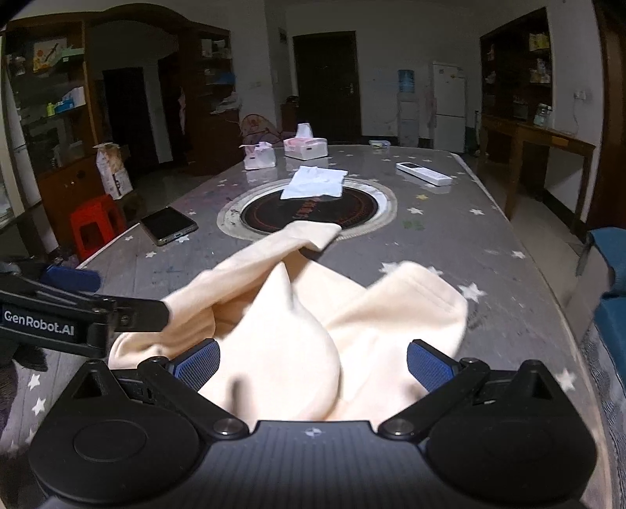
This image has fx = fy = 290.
- distance camera to the spot at (371, 258): 13.3 in
- the garment at (297, 325) ↔ the spot at (448, 67) distance: 183.6 in
- measured distance the spot at (550, 165) to the spot at (162, 388): 126.2 in
- the garment at (297, 325) depth (from camera): 8.3 in
- distance from the spot at (287, 101) to the spot at (250, 397): 186.0 in
- the spot at (287, 101) distance from lens: 157.6 in
